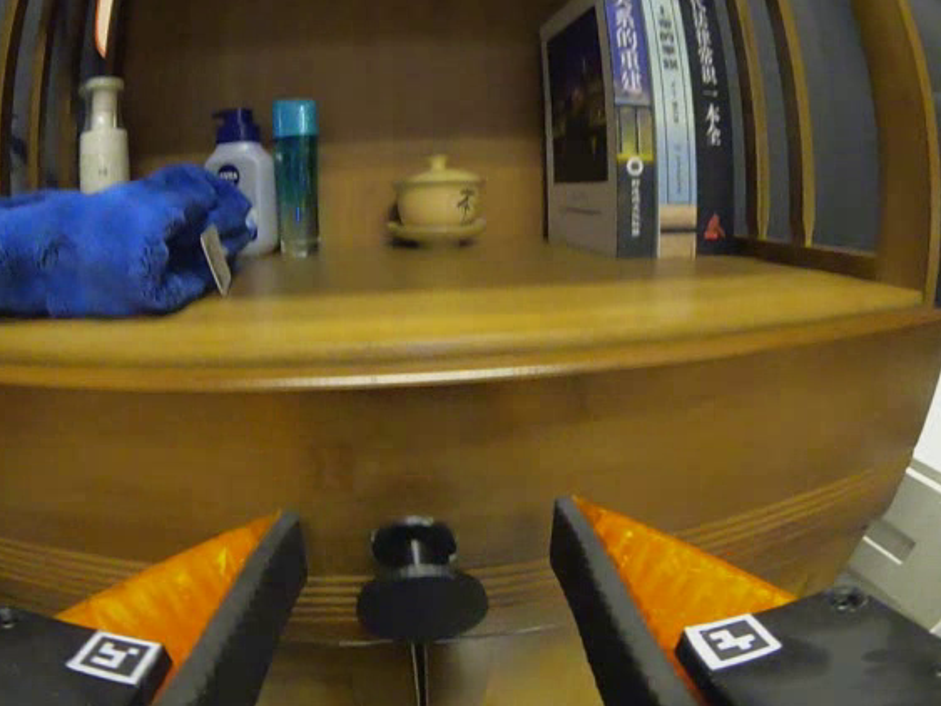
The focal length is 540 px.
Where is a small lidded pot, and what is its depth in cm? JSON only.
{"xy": [440, 201], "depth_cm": 44.8}
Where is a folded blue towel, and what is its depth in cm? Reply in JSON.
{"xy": [74, 248], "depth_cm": 19.6}
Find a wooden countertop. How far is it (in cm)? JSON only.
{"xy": [507, 315], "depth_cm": 20.4}
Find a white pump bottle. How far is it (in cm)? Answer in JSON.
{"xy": [101, 134], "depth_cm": 41.4}
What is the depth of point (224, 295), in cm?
25.7
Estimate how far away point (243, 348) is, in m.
0.166
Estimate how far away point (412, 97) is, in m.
0.522
